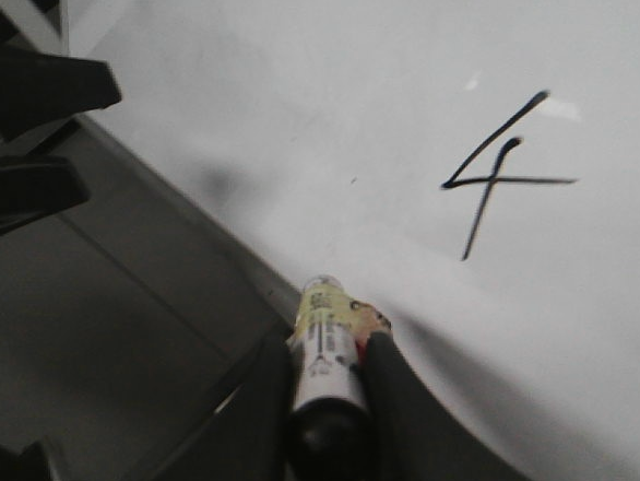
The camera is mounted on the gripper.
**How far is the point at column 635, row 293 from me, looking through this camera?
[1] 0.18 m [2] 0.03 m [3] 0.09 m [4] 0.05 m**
1

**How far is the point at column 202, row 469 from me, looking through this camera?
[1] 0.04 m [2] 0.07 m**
2

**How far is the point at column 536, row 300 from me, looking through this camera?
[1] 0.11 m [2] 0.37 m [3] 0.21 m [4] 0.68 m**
3

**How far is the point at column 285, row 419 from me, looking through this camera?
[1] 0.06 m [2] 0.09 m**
2

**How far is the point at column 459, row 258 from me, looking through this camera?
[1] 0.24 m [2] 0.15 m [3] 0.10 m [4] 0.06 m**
1

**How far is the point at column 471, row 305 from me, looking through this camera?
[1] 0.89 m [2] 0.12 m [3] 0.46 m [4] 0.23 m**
4

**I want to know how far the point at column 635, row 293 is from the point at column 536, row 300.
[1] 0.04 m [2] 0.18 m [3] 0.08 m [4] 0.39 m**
1

